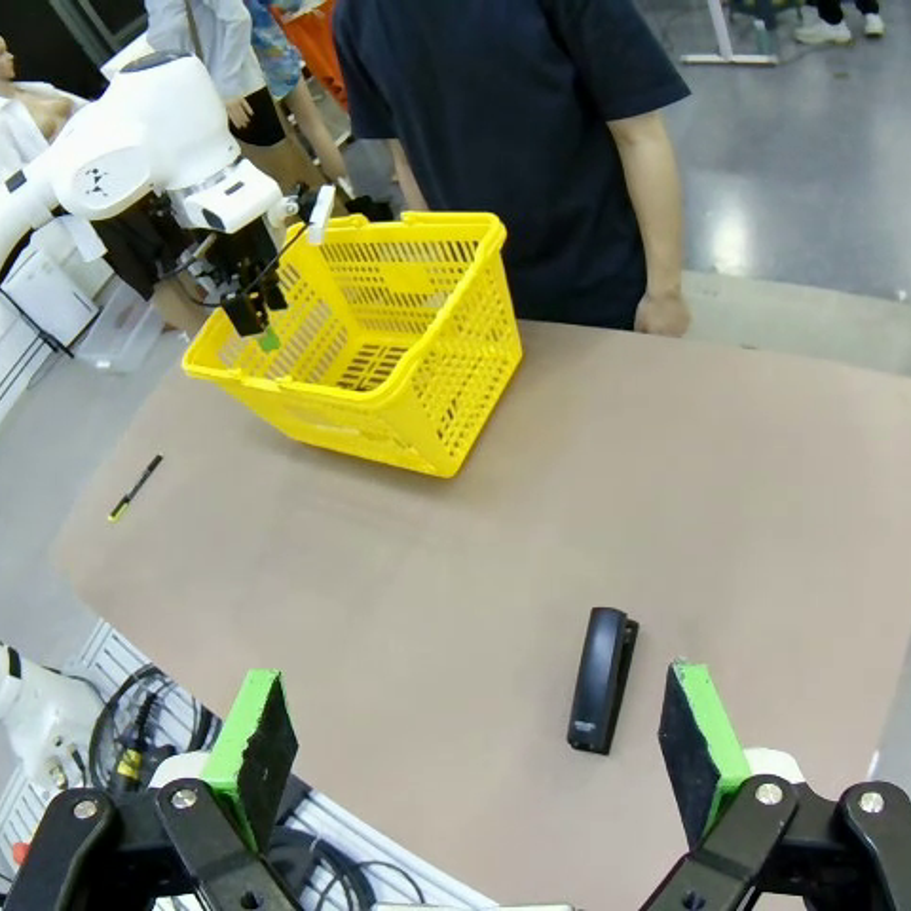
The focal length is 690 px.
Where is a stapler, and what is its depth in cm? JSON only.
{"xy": [598, 678], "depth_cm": 52.4}
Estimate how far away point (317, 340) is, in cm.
91.7
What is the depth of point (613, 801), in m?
0.51
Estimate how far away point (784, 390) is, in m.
0.65
